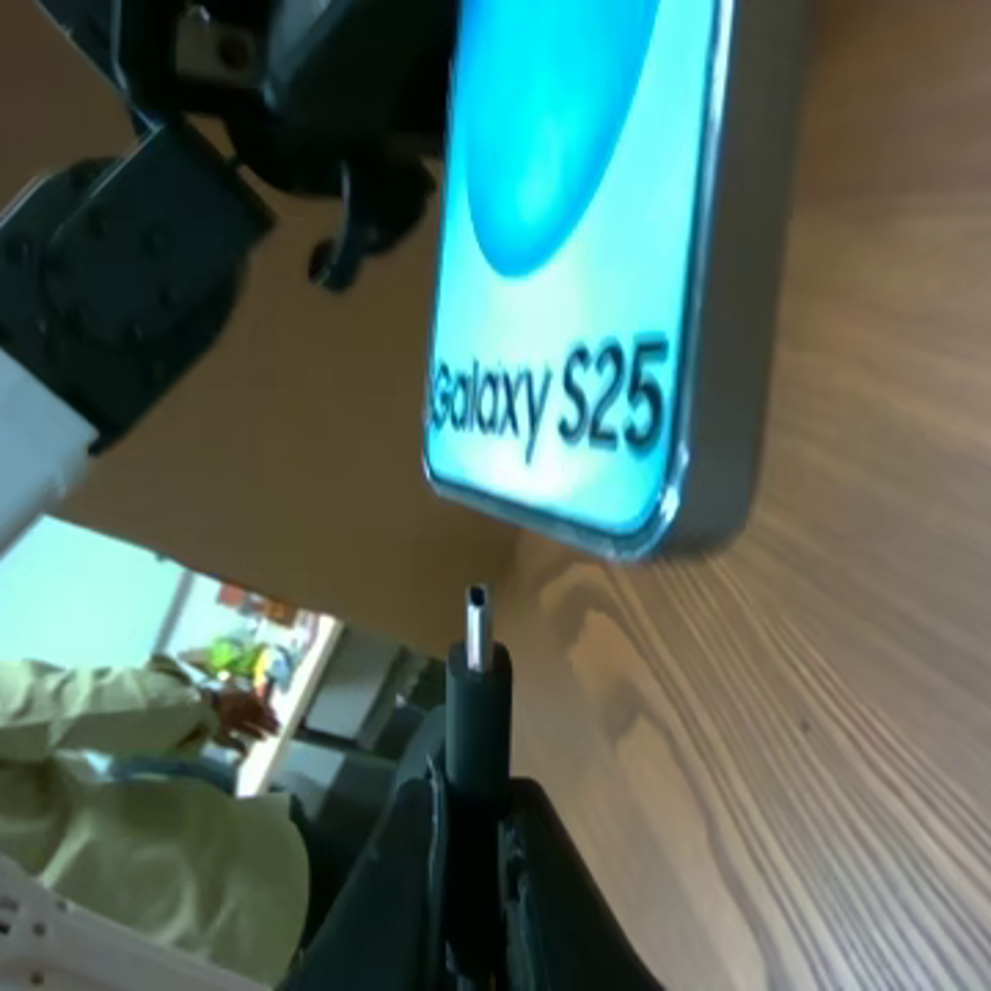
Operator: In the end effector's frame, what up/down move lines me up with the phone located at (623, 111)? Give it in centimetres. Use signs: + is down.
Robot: -6.9
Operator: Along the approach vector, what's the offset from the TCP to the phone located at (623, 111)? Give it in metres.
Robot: 0.010
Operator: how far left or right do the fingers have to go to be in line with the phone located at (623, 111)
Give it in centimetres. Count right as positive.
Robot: 1.3
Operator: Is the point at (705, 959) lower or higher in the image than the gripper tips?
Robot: lower
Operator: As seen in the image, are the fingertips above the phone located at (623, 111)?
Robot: no
